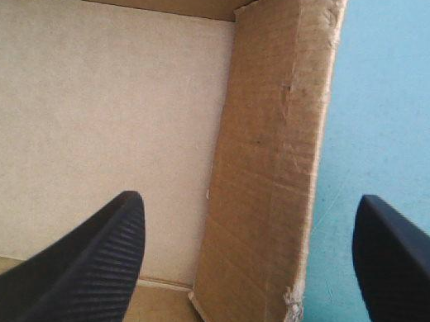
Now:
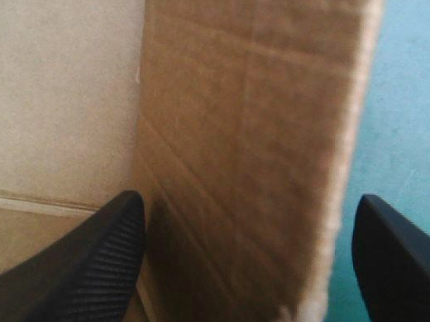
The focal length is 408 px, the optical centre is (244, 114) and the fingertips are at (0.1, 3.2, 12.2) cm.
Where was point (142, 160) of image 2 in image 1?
[210, 244]
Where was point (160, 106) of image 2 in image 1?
[223, 211]
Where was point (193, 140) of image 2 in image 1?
[245, 227]
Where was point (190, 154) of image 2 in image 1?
[243, 234]
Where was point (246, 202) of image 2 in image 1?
[272, 249]
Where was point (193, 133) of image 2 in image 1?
[245, 223]
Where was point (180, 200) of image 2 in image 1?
[237, 259]
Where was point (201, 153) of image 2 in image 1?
[249, 232]
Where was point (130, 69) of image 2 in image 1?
[199, 191]
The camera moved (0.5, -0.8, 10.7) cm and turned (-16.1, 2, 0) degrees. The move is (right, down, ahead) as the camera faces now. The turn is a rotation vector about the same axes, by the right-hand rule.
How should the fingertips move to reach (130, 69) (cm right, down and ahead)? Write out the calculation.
In image 1: (199, 191)
Lens distortion: small
Corrected for the turn = (199, 191) rotated by (16.1, -2, 0) degrees = (185, 75)
Parallax in x = 185 − 130 = 55 px
Pixels from centre = 185 − 244 = -59 px
Depth = (focal length × move right − pixels from centre × move ahead) / parallax = (408 × 0.5 − (-59) × 10.7) / 55 = (204 − (-631.3)) / 55 = 835.3 / 55 = 15.2 cm
Right of the camera = (x − centre x) × depth / focal length = (130 − 244) × 15.2 / 408 = -4.2 cm
Down from the camera = (y − centre y) × depth / focal length = (69 − 114) × 15.2 / 408 = -1.7 cm
From the fingertips = (right, down, depth) − fingertips = (-4.2, -1.7, 15.2) − (0.1, 3.2, 12.2) = (-4.3, -4.9, 3.0) cm
Is that point where the fingertips would close? no
